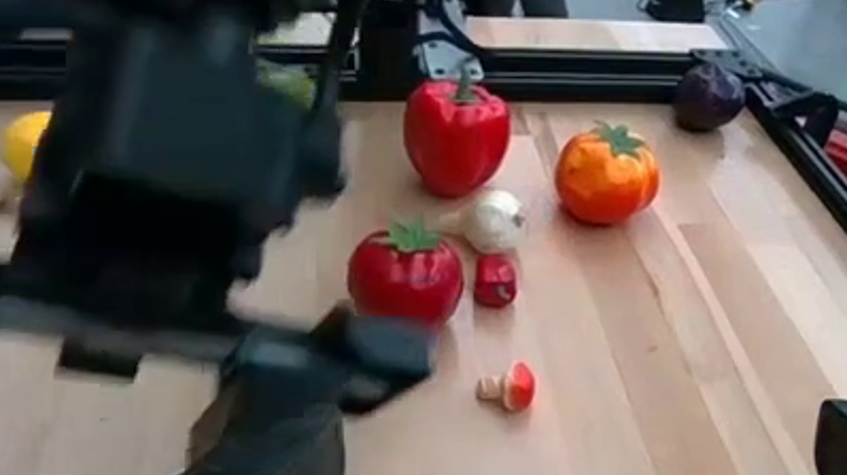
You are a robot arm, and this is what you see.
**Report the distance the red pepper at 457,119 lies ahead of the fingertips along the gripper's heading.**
Close to 43.0 cm.

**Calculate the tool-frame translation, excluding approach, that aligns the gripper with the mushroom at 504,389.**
Move 1.3 cm to the left and 12.6 cm down.

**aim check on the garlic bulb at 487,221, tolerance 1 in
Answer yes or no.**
no

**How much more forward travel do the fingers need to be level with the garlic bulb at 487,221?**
Something like 38.8 cm.

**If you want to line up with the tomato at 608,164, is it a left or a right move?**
For the tomato at 608,164, it's right.

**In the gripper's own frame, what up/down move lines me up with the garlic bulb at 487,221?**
Shift 4.8 cm down.

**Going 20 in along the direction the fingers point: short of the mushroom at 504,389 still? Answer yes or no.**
no

